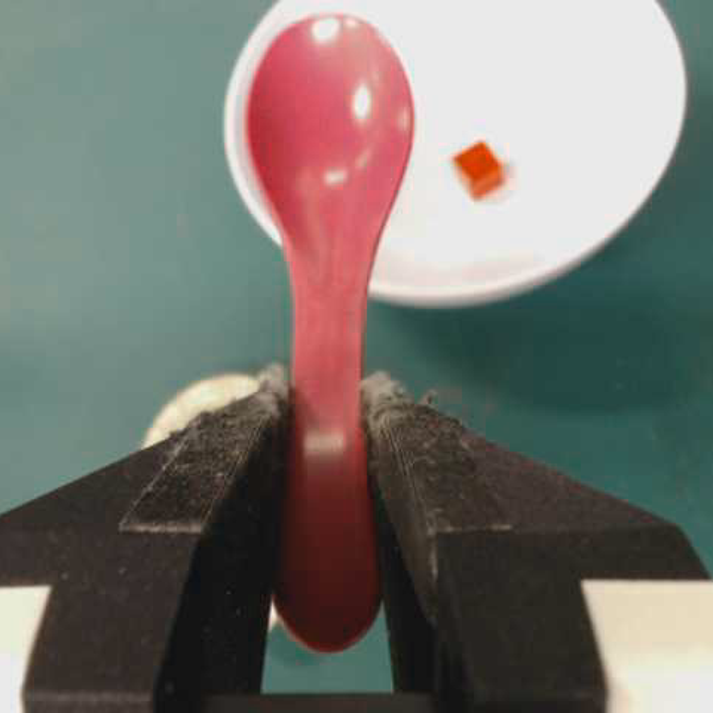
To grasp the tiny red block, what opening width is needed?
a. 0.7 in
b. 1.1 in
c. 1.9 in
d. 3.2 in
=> a. 0.7 in
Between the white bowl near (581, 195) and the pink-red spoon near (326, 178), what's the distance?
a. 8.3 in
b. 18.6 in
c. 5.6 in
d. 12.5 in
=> a. 8.3 in
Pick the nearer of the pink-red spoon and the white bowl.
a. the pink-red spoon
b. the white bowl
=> a. the pink-red spoon
